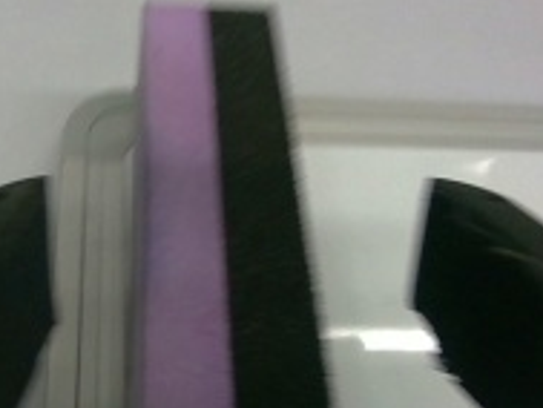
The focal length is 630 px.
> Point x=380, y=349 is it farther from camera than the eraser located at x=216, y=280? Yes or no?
Yes
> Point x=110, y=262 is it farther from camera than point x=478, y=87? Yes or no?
No
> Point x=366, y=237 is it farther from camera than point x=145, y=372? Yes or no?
Yes
